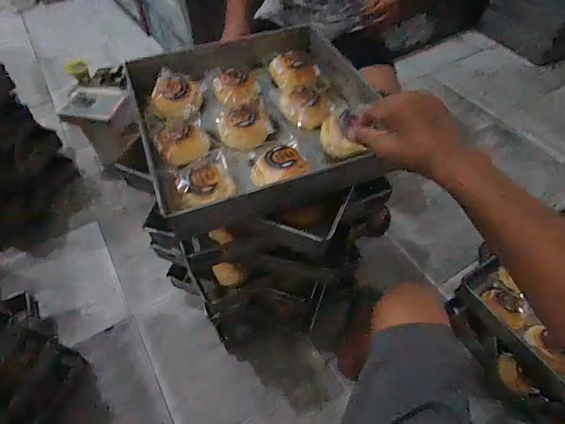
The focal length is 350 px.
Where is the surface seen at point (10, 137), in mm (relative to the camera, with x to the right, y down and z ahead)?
(-879, -241, 1110)

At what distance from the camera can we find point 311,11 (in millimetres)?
973

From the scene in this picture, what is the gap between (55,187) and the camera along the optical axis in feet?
4.112

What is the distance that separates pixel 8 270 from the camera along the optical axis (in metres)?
1.087

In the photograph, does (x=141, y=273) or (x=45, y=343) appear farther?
(x=141, y=273)

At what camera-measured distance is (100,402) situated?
861 mm

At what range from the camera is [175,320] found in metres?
0.997

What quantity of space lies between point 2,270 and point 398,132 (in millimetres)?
1232

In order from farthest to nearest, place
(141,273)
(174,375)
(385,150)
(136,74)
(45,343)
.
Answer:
(141,273)
(174,375)
(45,343)
(136,74)
(385,150)

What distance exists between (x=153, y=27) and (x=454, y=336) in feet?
6.605

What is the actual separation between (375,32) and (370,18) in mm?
42

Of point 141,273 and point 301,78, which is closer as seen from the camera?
point 301,78

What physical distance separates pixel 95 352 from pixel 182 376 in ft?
0.800

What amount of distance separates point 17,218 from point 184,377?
772 millimetres

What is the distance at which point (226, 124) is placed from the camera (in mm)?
634

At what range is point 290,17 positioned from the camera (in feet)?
3.289

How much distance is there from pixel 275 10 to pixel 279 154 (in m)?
0.733

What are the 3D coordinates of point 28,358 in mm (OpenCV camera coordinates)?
(-570, 326, 775)

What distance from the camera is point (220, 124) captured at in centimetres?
64.1

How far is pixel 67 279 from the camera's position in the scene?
113.4 centimetres

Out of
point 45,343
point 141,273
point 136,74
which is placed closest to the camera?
point 136,74

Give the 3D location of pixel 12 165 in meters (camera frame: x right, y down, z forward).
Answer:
(-0.882, -0.153, 1.121)

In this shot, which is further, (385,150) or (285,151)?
(285,151)
